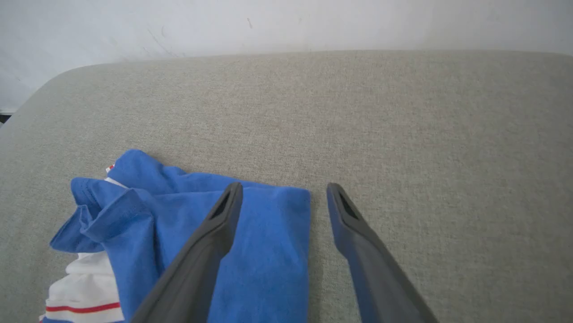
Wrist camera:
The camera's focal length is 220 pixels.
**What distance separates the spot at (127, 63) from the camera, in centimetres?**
46.6 centimetres.

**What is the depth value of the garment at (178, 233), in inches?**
6.9 inches.

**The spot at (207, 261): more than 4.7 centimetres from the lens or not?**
Yes.

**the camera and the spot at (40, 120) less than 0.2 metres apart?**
No.

